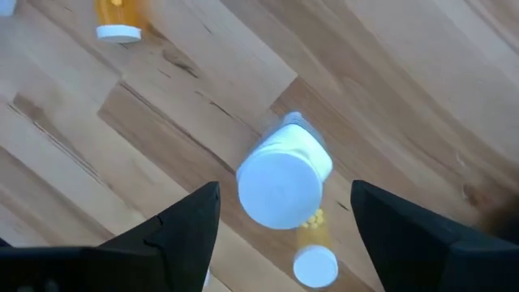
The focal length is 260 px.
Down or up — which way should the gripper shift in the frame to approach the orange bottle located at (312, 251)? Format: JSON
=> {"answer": "down"}
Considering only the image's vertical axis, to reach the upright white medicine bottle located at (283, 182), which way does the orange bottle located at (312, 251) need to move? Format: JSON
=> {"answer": "up"}
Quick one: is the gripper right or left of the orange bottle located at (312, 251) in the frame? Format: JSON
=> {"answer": "left"}
